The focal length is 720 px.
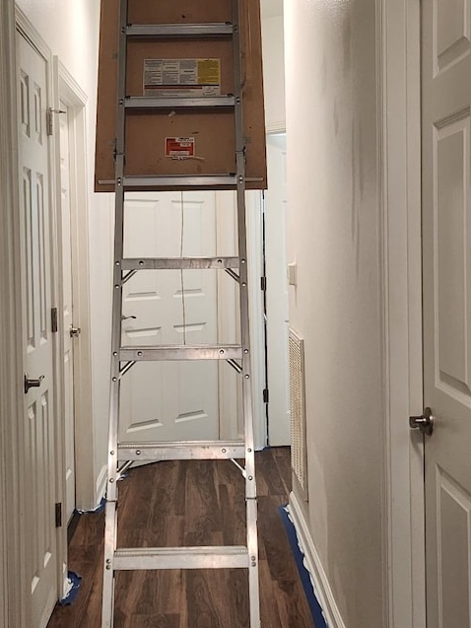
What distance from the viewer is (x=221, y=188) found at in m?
2.27

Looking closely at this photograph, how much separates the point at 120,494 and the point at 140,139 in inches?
96.0

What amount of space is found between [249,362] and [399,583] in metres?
0.70

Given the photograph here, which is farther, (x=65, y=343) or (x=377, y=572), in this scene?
(x=65, y=343)

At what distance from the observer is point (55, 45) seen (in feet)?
9.40

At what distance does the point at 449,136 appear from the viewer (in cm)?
148

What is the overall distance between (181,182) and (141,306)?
240cm

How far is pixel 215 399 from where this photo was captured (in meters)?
4.88

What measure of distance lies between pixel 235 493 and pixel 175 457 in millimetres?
2197

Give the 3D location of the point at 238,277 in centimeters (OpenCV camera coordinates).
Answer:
(1, -11, 212)

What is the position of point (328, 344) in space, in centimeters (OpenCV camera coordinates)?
(33, 11, 259)

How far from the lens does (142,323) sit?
4.53 meters

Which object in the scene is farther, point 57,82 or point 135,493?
point 135,493

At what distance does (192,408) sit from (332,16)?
3022 millimetres

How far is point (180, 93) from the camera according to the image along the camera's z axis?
88.6 inches

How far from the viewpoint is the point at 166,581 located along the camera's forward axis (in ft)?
9.88

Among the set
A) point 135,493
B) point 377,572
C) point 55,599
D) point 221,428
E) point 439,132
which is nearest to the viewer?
point 439,132

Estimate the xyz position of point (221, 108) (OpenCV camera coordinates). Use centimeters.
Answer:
(-5, -65, 226)

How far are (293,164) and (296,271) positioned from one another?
511 millimetres

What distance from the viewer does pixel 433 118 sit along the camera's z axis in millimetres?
1581

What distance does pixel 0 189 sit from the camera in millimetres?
2015

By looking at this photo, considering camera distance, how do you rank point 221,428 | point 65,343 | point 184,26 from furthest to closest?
point 221,428 → point 65,343 → point 184,26

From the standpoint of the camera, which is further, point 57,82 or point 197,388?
point 197,388
